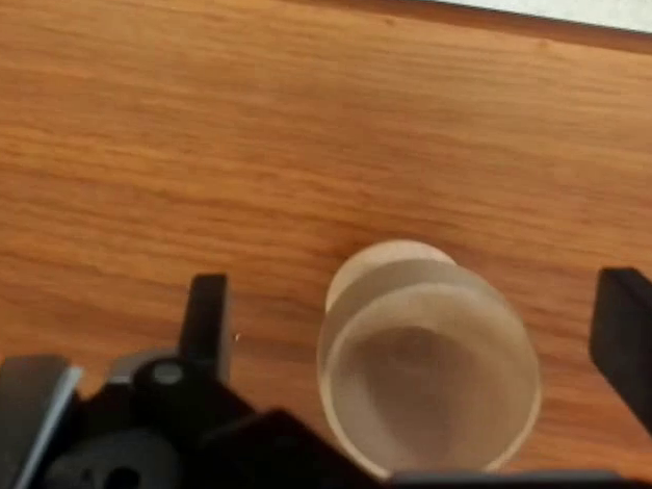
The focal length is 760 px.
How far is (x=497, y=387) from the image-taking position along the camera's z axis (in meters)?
0.163

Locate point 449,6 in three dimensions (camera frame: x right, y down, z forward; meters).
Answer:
(0.037, -0.071, 0.227)

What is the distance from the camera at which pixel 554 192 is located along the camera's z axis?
231 millimetres

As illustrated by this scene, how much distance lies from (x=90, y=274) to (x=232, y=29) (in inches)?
3.41

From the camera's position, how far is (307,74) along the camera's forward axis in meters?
0.224

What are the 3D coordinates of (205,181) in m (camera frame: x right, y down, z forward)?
(-0.037, -0.019, 0.230)

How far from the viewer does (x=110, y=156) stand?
0.228 meters

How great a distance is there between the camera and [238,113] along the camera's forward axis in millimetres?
226

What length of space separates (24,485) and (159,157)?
0.489 ft

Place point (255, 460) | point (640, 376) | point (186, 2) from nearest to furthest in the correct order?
point (255, 460)
point (640, 376)
point (186, 2)

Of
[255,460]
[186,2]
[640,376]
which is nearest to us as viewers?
[255,460]

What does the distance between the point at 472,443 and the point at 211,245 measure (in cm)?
10.5

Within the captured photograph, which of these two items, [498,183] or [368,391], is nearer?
[368,391]

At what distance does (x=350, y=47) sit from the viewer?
223 mm

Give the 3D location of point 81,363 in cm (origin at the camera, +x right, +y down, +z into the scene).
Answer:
(-7.8, 3.8, 24.0)

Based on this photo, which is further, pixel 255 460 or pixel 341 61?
pixel 341 61

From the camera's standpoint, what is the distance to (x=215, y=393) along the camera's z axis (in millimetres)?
111

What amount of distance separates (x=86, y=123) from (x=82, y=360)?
0.245 ft

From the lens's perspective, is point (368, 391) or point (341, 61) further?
point (341, 61)

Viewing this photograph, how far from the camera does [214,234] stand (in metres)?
0.233

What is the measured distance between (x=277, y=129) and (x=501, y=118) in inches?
2.62

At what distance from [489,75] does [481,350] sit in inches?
3.76

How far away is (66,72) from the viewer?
0.732 feet
